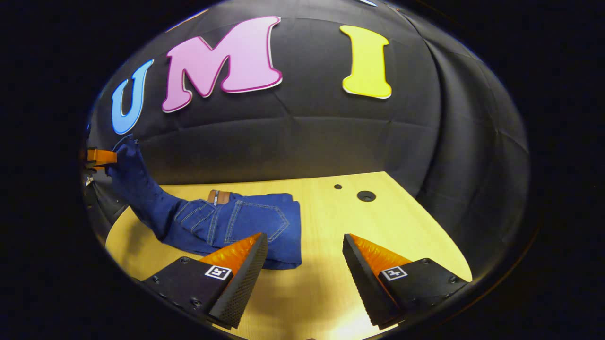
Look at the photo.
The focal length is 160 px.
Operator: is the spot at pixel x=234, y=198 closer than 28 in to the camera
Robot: yes
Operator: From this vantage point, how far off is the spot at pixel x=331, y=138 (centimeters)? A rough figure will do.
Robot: 43 cm
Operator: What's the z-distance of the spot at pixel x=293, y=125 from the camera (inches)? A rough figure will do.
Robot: 15 in
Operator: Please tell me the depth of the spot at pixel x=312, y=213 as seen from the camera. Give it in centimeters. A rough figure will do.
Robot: 36 cm
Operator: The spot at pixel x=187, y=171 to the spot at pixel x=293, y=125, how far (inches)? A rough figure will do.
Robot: 17 in
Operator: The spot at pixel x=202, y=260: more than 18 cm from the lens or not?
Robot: no
